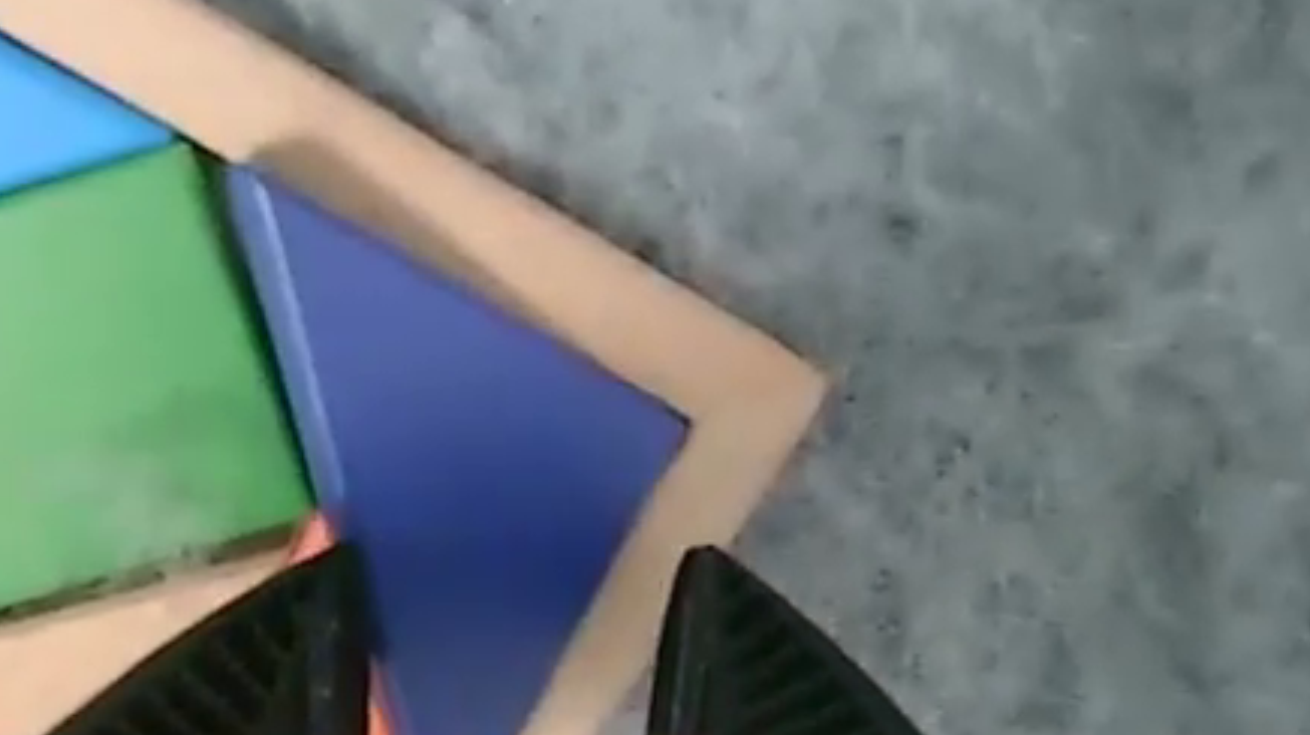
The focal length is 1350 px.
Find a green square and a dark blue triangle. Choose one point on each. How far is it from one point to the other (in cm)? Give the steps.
Green square: pixel (49, 347), depth ≈ 11.9 cm
Dark blue triangle: pixel (486, 465), depth ≈ 12.4 cm
Difference in the image plane ≈ 4.0 cm
Depth difference = 12.4 − 11.9 = 0.5 cm
Total distance = √(difference in the image plane² + depth difference²) = √(4.0² + 0.5²) = 4.0 cm
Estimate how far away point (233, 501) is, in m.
0.124
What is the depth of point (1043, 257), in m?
0.131
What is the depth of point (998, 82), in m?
0.126
